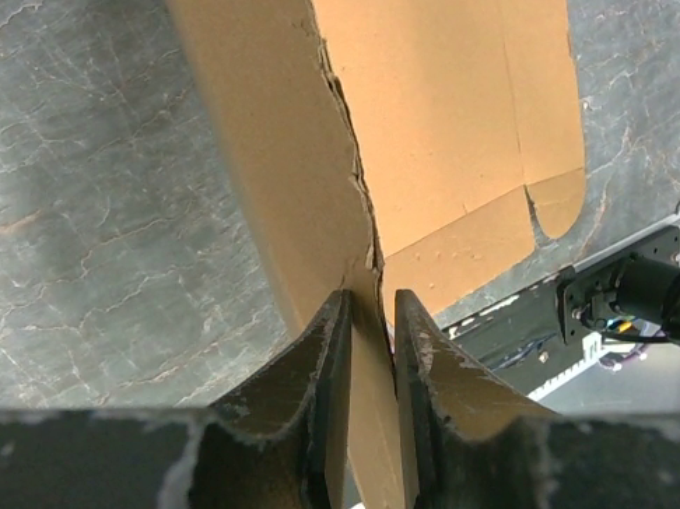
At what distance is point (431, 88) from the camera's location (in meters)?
0.39

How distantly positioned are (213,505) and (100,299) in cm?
31.1

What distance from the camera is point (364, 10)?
1.152 ft

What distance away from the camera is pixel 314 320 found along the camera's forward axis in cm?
11.9

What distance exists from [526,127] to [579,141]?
0.08 meters

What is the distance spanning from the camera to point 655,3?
1.621ft

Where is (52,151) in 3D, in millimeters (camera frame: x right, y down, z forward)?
(-150, -54, 292)

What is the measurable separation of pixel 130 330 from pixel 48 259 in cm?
6.3

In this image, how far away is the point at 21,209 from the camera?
0.961 ft

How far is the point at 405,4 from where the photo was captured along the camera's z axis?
364mm

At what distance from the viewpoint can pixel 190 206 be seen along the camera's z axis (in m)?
0.34

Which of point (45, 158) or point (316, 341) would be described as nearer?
point (316, 341)

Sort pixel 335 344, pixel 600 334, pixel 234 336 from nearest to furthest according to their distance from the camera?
pixel 335 344 → pixel 234 336 → pixel 600 334

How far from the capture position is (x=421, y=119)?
15.42 inches

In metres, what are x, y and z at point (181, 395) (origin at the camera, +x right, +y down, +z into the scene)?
(-0.102, 0.090, 0.363)

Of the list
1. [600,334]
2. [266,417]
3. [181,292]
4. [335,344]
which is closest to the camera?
[266,417]

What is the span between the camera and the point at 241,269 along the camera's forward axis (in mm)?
360

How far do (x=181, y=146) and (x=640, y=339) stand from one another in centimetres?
48.6

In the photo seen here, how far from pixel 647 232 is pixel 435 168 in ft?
1.05

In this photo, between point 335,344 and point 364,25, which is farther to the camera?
point 364,25

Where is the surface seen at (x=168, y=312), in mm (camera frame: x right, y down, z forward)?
(-105, 35, 345)

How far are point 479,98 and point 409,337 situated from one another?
34.9 cm

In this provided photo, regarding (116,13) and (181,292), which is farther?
(181,292)
